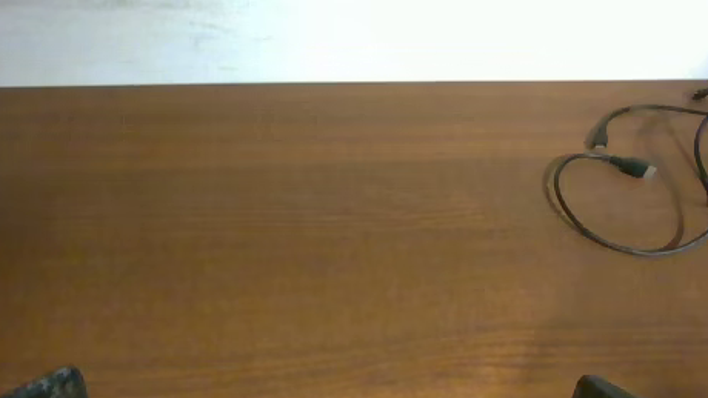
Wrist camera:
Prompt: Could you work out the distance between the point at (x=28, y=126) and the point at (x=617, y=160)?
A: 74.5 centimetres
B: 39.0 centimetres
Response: A

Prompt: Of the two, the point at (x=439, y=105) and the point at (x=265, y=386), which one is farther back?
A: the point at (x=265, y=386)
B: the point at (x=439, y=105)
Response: B

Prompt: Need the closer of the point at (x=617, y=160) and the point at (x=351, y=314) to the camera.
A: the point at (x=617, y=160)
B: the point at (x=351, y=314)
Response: B

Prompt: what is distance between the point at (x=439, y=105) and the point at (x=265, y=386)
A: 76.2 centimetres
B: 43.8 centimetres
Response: B

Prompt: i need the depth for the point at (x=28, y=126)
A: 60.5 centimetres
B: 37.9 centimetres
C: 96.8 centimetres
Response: A

